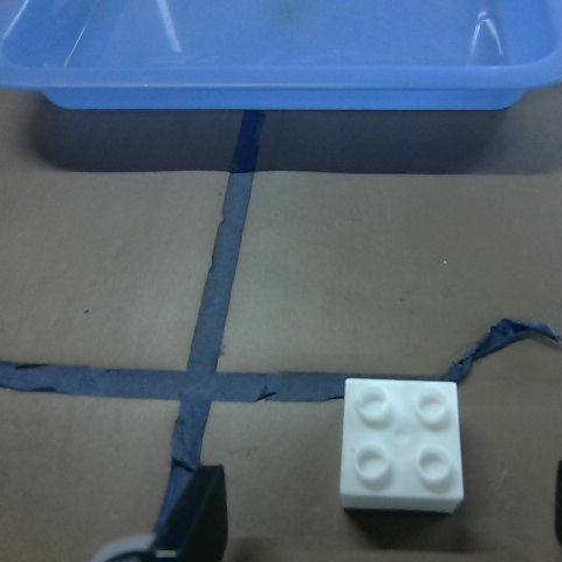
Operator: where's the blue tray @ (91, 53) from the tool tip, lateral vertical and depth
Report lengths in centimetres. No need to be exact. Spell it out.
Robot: fourteen centimetres left, sixteen centimetres up, thirteen centimetres forward
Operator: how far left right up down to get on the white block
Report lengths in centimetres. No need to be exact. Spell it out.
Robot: zero centimetres right, one centimetre up
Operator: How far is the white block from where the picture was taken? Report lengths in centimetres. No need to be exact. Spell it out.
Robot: fourteen centimetres
